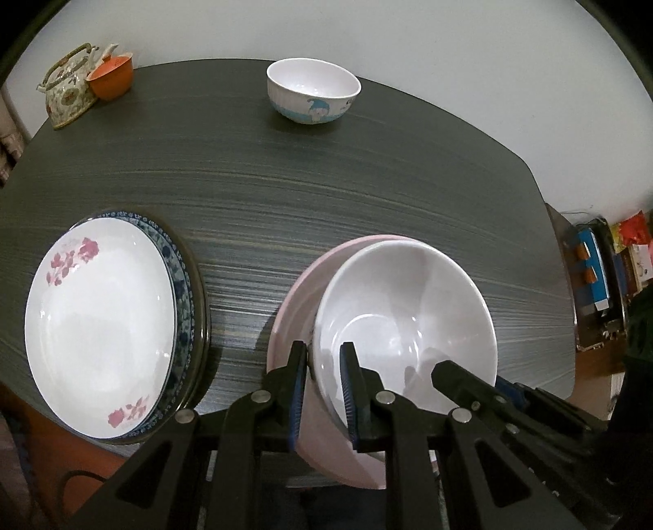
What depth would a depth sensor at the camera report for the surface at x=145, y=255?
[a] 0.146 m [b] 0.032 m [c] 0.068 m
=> [a] 0.146 m
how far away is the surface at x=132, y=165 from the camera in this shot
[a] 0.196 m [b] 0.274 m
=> [a] 0.196 m
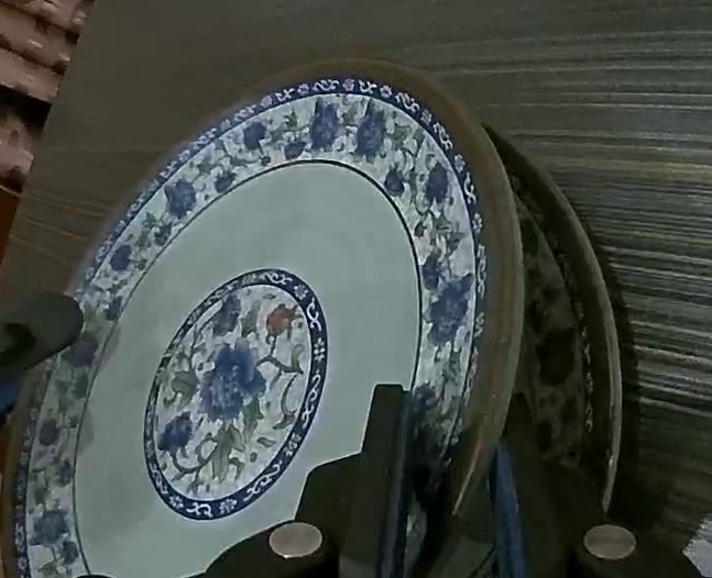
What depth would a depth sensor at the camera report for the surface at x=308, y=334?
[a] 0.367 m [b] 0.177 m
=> [b] 0.177 m
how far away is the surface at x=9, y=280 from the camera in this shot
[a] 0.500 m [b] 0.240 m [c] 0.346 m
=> [a] 0.500 m
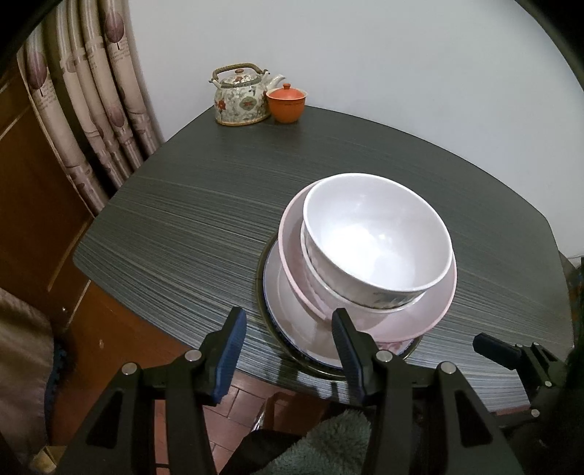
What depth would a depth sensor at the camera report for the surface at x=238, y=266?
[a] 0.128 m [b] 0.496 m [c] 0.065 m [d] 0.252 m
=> [d] 0.252 m
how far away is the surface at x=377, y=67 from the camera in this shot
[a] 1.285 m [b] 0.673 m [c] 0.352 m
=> [c] 0.352 m
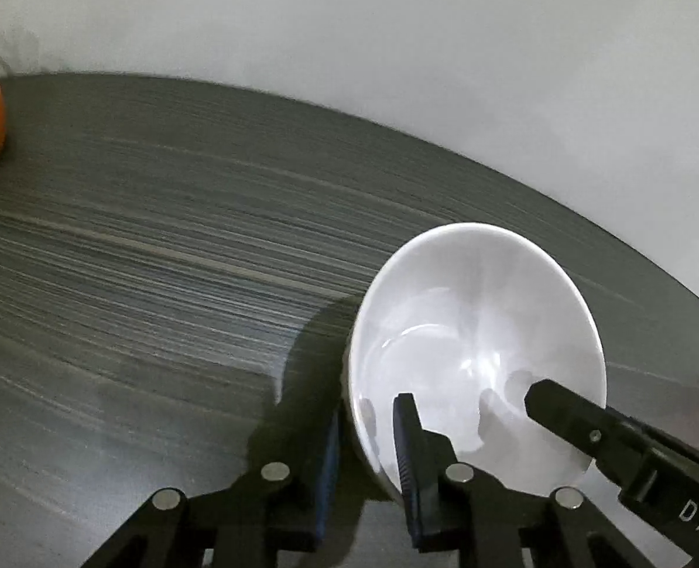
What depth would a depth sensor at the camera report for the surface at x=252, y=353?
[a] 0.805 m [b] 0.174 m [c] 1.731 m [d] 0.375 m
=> [b] 0.174 m
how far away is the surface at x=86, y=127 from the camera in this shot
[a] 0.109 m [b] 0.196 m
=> [b] 0.196 m
